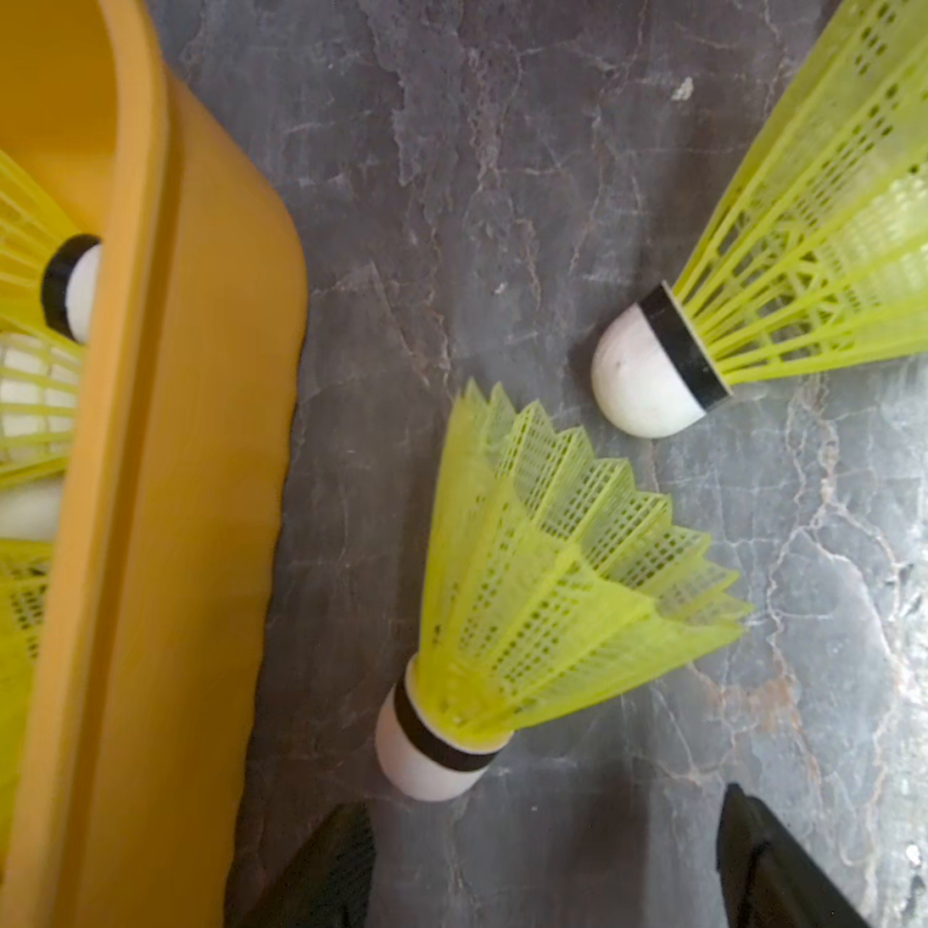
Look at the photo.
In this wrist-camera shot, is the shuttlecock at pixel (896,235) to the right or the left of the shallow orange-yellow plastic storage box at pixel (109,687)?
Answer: Right.
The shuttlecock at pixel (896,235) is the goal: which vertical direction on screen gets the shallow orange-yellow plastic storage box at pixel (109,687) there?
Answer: Up.
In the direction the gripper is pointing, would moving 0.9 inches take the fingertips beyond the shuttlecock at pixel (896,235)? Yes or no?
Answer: No.
